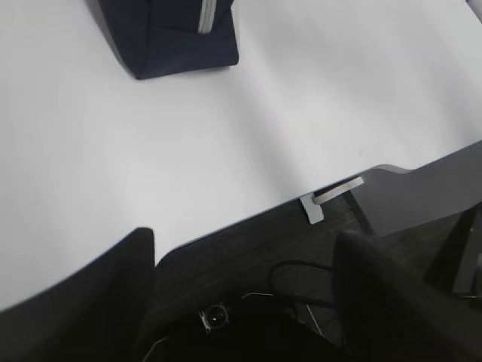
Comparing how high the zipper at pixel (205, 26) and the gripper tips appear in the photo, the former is higher.
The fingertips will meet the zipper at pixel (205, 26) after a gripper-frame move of 4.2 centimetres left, 7.2 centimetres up and 31.4 centimetres forward.
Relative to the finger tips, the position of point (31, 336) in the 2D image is lower.
